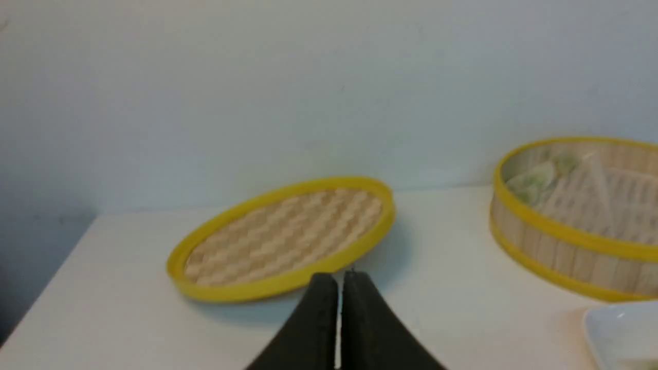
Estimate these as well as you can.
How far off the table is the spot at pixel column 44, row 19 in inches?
9.5 inches.
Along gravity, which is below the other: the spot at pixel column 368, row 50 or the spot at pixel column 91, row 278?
The spot at pixel column 91, row 278.
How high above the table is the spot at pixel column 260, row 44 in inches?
7.9 inches.
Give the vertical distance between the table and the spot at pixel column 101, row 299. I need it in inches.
0.0 inches.
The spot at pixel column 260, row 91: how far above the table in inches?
5.8 inches.
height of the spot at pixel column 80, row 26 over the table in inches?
9.1 inches.
